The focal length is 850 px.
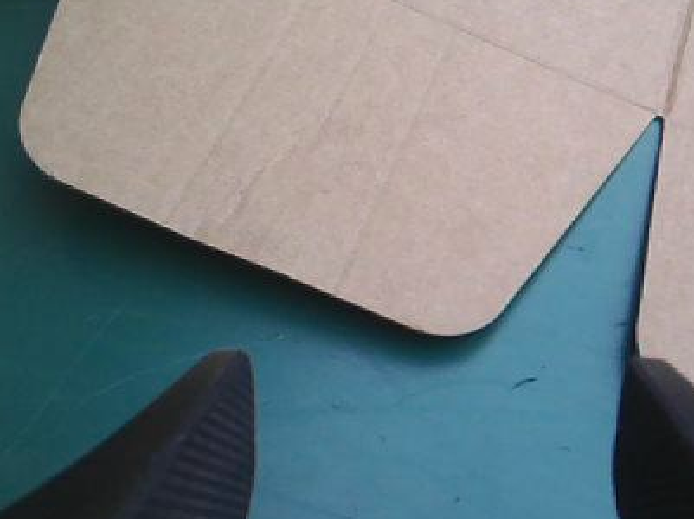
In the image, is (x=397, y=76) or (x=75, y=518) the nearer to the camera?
(x=75, y=518)

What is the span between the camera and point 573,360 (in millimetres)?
202

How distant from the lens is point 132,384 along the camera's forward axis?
0.196m

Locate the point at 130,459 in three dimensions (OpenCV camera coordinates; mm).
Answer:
(-22, 20, 92)

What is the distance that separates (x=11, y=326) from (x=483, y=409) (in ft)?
0.352

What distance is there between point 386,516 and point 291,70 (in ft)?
0.390

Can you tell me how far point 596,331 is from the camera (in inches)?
8.09

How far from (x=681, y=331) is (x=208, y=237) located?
0.381 feet

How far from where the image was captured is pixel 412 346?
0.202 m

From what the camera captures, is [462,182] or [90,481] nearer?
[90,481]

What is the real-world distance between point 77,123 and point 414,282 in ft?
0.305

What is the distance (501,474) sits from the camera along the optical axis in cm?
18.9

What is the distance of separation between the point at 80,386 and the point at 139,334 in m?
0.016

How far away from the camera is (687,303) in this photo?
0.684ft

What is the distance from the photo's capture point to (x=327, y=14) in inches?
9.60

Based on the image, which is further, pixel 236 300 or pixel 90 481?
pixel 236 300

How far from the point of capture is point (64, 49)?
229mm

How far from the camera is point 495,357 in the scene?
20.1cm

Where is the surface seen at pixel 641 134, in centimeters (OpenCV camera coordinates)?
(8.3, -3.5, 23.3)

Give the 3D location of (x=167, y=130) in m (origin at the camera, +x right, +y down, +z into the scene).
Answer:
(-0.045, -0.033, 0.220)

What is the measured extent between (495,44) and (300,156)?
0.232 ft
